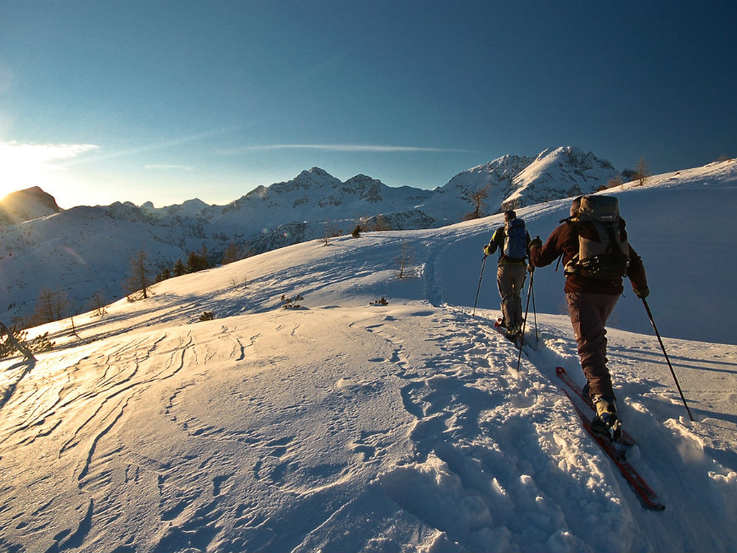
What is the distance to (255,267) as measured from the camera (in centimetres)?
1807

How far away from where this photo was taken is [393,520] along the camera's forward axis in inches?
77.6

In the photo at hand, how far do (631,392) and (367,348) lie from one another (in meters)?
3.10

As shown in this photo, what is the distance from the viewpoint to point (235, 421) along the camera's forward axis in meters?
3.07

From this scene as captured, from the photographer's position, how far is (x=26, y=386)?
15.1 feet

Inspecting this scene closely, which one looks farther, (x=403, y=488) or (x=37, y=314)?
(x=37, y=314)

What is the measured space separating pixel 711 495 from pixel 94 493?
14.3ft

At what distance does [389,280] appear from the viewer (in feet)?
37.5

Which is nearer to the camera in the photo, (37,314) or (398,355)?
(398,355)

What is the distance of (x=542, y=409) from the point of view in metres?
3.22

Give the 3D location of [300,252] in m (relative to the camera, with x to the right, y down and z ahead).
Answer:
(-3.76, -1.29, 18.71)

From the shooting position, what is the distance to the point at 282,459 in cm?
253

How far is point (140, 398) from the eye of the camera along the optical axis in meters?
3.71

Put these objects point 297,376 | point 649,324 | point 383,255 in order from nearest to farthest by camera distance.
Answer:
point 297,376
point 649,324
point 383,255

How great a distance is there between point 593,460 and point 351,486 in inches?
70.8

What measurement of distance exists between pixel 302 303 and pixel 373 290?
2.28 meters

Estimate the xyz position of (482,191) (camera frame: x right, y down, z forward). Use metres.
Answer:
(8.36, -6.14, 24.29)

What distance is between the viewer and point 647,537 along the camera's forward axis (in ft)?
6.71

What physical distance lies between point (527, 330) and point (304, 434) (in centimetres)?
446

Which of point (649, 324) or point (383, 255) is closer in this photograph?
point (649, 324)

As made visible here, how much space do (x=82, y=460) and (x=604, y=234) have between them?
4999mm

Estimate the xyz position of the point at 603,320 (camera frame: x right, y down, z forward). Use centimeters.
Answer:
(240, 46, 338)

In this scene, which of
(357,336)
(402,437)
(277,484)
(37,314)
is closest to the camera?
(277,484)
